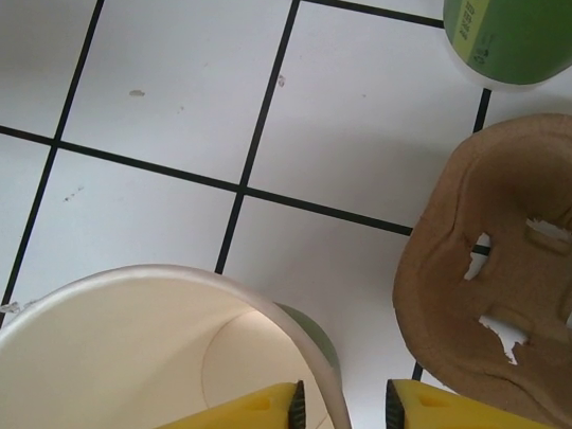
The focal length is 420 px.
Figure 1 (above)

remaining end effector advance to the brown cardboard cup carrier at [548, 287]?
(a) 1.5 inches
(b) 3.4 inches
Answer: b
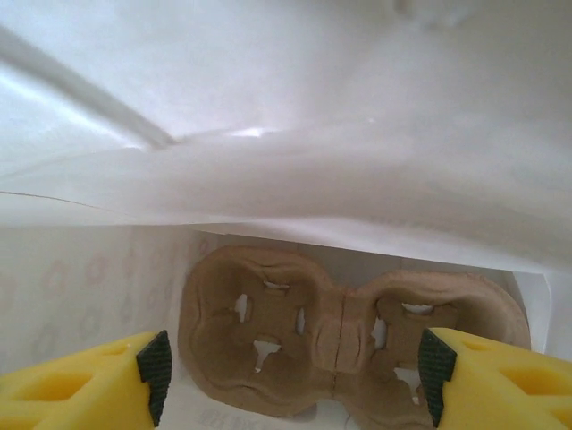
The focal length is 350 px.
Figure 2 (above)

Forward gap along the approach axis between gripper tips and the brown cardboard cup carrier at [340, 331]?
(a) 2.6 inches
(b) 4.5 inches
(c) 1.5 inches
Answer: b
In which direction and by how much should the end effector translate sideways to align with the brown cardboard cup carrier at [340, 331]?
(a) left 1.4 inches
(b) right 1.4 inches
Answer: b
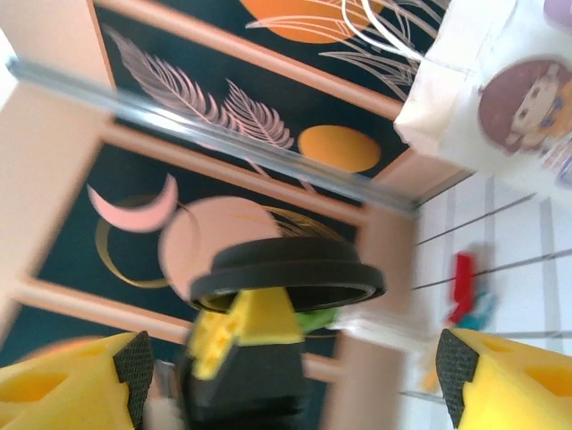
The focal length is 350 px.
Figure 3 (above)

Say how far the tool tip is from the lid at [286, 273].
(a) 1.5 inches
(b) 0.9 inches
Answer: a
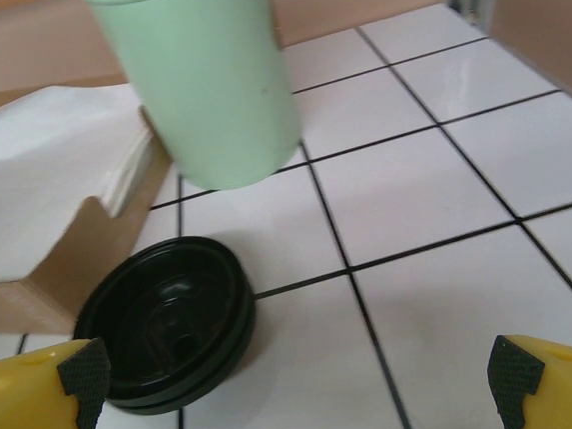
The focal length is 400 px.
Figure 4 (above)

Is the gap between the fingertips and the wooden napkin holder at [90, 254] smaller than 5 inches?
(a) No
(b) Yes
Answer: a
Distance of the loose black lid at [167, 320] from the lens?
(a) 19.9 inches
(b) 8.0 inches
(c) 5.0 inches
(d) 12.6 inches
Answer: b
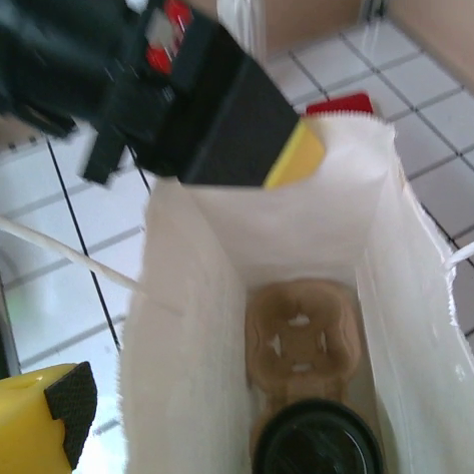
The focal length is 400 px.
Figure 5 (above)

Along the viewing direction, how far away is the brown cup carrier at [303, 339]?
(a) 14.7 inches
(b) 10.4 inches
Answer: a
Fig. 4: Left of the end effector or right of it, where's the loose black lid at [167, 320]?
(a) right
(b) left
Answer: b
